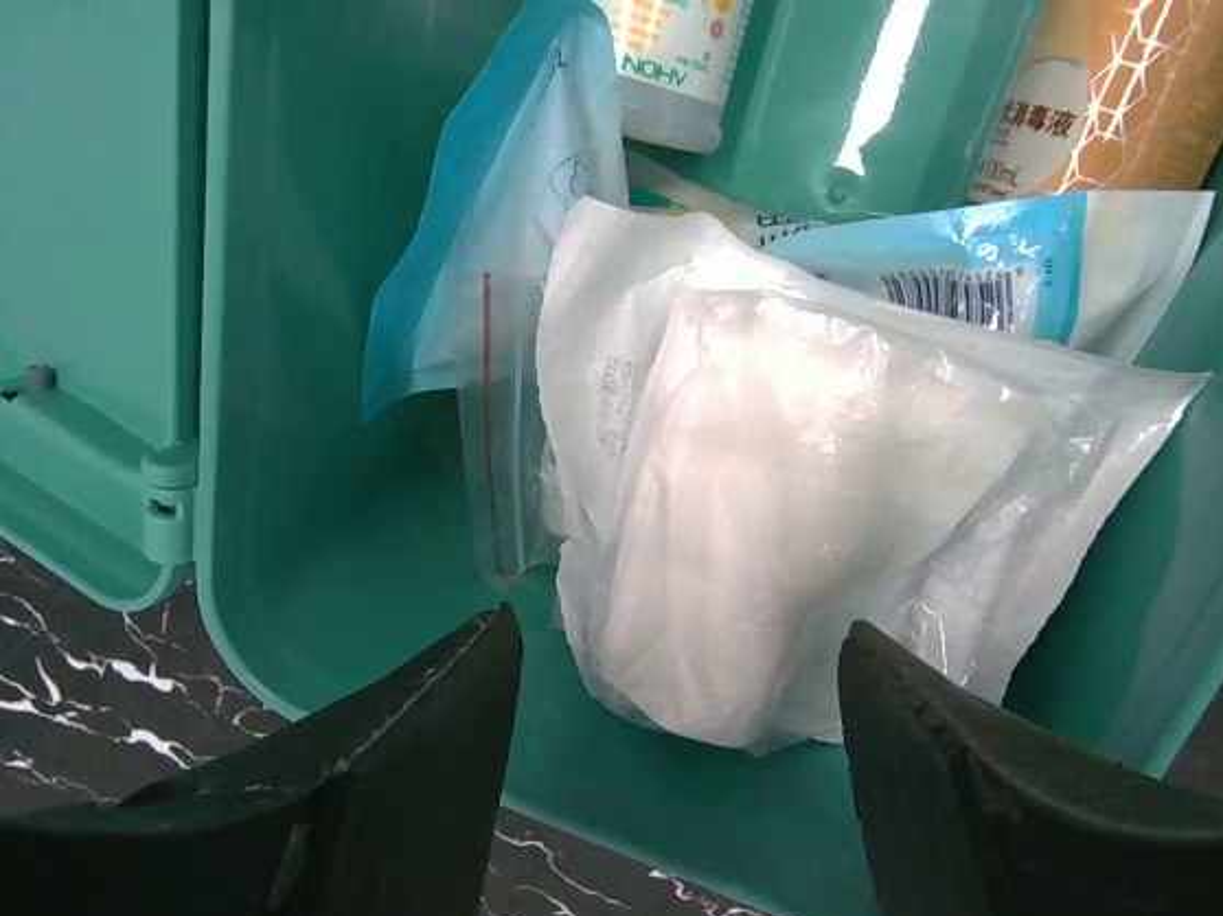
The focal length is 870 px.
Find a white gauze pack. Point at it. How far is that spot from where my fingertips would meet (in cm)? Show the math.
Where the fingertips would meet: pixel (674, 641), depth ~ 14.9 cm
White gauze pack: pixel (796, 459), depth ~ 14.5 cm
Ahead = object depth - fingertip depth = 14.5 - 14.9 = -0.4 cm
Right of the fingertips ~ 2.0 cm
Down from the fingertips ~ -3.1 cm
Distance = sqrt(ahead**2 + right**2 + down**2) = sqrt((-0.4)**2 + 2.0**2 + (-3.1)**2) = 3.7 cm
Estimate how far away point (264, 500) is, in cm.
15.8
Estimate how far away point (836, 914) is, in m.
0.141
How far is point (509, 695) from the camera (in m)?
0.144
